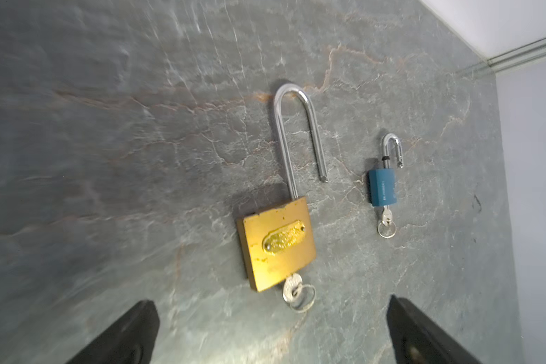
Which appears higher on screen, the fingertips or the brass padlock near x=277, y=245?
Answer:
The brass padlock near x=277, y=245.
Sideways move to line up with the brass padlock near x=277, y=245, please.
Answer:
Right by 8 mm.
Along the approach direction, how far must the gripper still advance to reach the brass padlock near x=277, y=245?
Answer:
61 mm.
